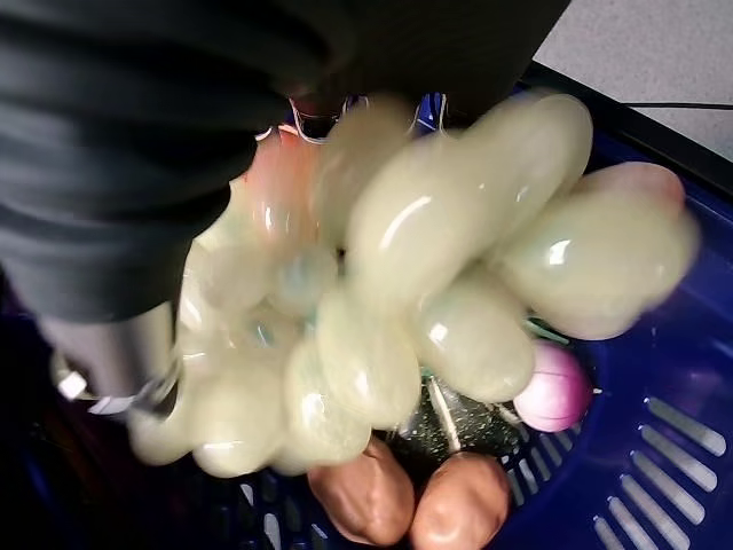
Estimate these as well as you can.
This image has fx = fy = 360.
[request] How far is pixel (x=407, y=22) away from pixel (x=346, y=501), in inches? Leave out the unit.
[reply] 10.9
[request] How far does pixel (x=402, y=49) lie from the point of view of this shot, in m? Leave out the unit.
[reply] 0.065
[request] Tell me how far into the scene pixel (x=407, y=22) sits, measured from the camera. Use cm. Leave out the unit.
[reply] 6.2
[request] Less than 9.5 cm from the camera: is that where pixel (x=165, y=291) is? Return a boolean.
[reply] True
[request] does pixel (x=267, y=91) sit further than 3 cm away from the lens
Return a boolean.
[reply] True
